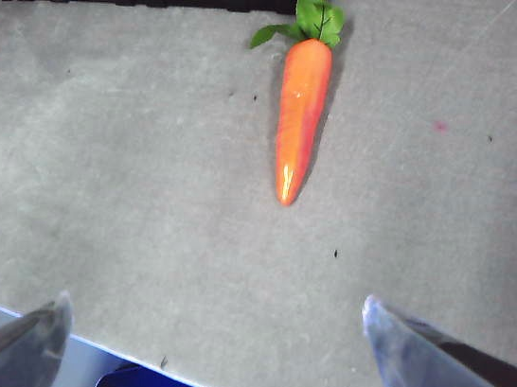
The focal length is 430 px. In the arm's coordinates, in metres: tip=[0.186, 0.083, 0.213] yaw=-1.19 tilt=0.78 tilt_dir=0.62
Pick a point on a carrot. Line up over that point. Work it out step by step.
Carrot: at (318, 26)
Spot straight below the gripper: (281, 359)
Error right in the picture ≈ 0.048 m
Error up in the picture ≈ 0.271 m
Picture right, in the arm's axes = (cos(yaw), sin(yaw)) = (cos(-1.19), sin(-1.19)) = (0.372, -0.928)
Picture up, in the arm's axes = (-sin(yaw), cos(yaw)) = (0.928, 0.372)
Move = error right × picture right + error up × picture up = 0.048 × (0.372, -0.928) + 0.271 × (0.928, 0.372) = (0.269, 0.056) m
New position = tip + move = (0.186, 0.083) + (0.269, 0.056) = (0.455, 0.139) m
Distance to move = √(0.269² + 0.056²) = 0.275 m
Already lined up (within 0.02 m)? 0.275 ≥ 0.02, so no
